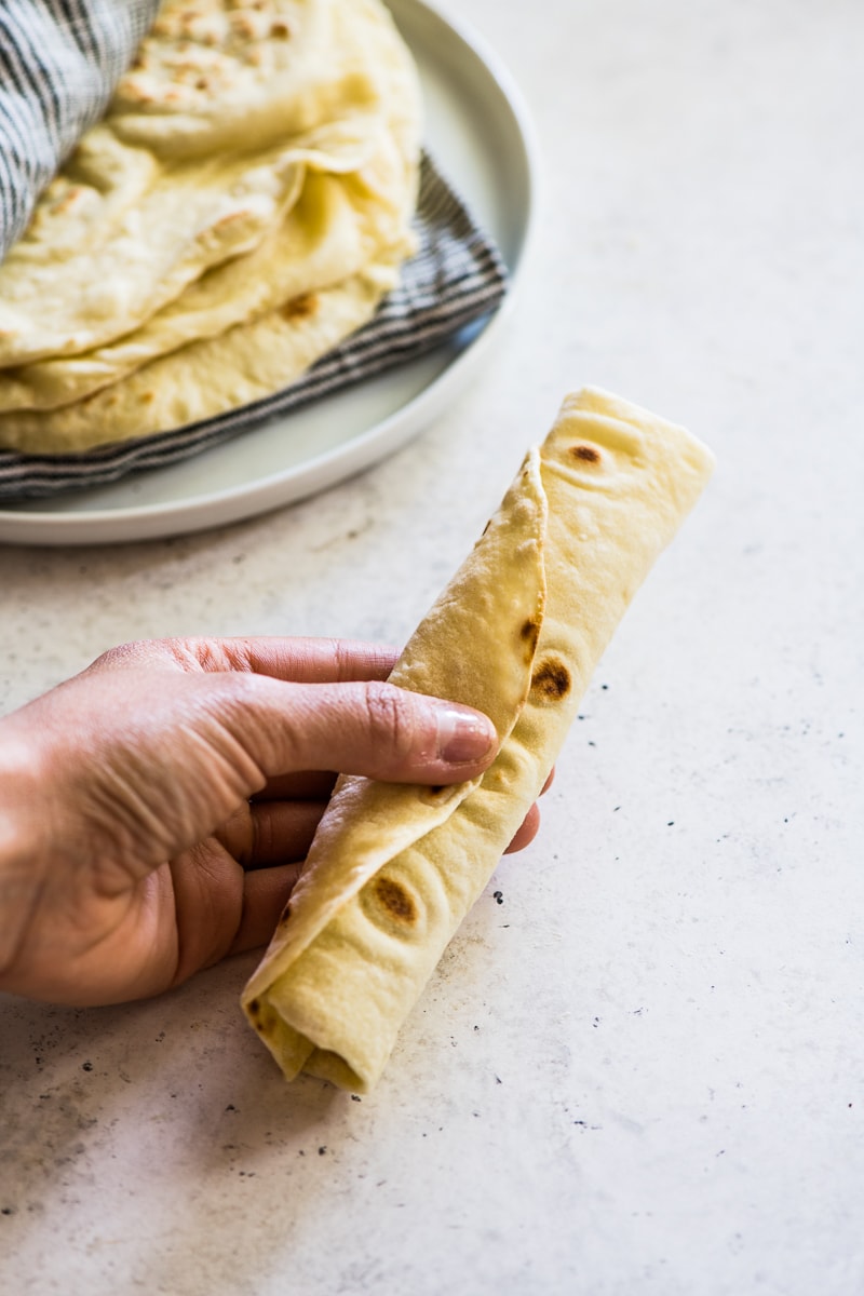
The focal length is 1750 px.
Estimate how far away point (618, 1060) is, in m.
0.43
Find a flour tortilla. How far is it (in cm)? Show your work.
Location: (532, 705)
Edges: (289, 1078), (647, 415)
Apparent size = √((647 - 289)² + (1078 - 415)²) = 753 px
Real size ≈ 17.5 cm
Depth = focal length · real size / apparent size = 1750 · 17.5 / 753 = 40.7 cm
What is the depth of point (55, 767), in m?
0.39
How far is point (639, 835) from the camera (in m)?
0.46
